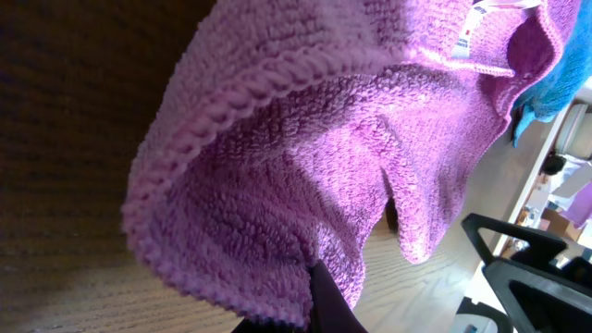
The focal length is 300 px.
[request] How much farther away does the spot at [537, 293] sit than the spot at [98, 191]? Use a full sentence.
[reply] The spot at [537, 293] is more remote from the camera than the spot at [98, 191] by 119 mm.
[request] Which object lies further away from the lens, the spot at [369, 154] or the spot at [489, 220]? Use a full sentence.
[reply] Depth comparison of the spot at [369, 154] and the spot at [489, 220]: the farther is the spot at [489, 220].
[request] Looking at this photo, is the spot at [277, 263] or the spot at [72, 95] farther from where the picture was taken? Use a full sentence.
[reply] When the spot at [277, 263] and the spot at [72, 95] are compared by camera distance, the farther is the spot at [277, 263].
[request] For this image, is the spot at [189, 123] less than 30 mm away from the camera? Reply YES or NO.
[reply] NO
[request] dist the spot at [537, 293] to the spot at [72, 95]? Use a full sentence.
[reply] The straight-line distance between the spot at [537, 293] and the spot at [72, 95] is 255 mm.
